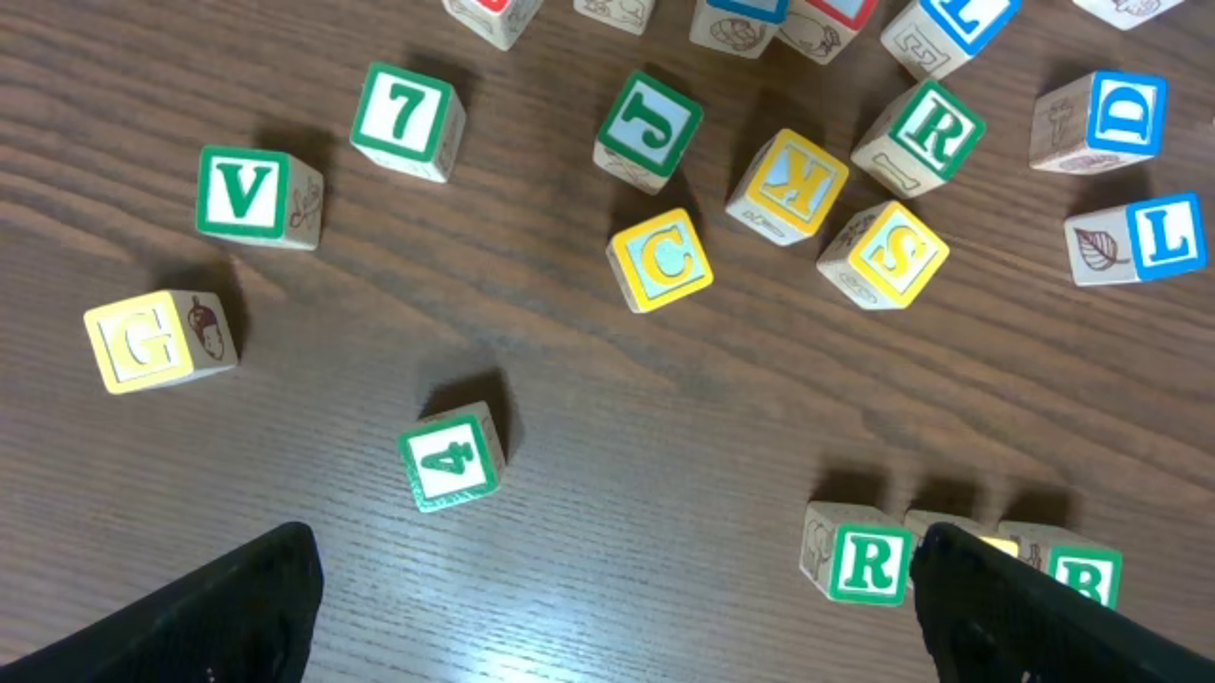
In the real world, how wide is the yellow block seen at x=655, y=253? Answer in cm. 3.2 cm.
